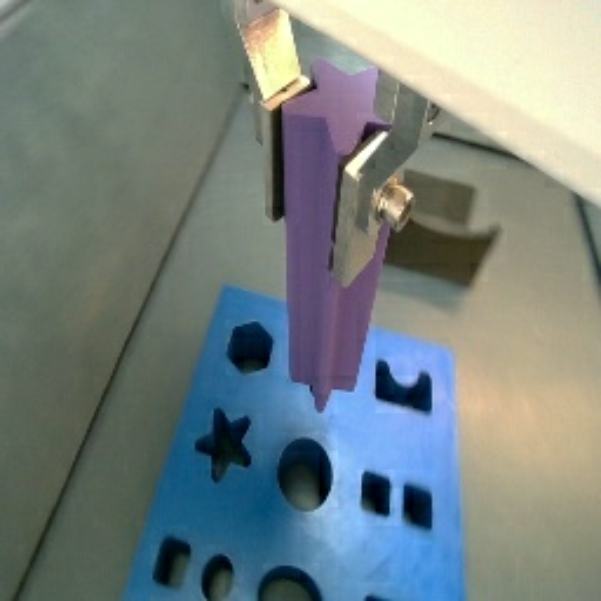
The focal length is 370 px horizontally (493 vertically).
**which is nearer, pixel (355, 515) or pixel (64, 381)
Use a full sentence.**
Between pixel (355, 515) and pixel (64, 381), the one more in the foreground is pixel (355, 515).

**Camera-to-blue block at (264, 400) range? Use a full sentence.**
The z-distance from the camera to the blue block at (264, 400) is 0.316 m.

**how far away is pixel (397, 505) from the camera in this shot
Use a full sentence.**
By my estimate, pixel (397, 505) is 0.283 m from the camera.

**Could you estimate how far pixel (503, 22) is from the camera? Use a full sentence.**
The camera depth at pixel (503, 22) is 0.068 m.

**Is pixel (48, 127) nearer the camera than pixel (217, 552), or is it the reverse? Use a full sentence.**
Between pixel (48, 127) and pixel (217, 552), the lens is nearest to pixel (217, 552).

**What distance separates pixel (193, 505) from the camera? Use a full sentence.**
The distance between the camera and pixel (193, 505) comes out to 0.274 m.

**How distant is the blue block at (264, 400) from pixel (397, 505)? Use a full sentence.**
The estimated distance from the blue block at (264, 400) to pixel (397, 505) is 0.124 m.

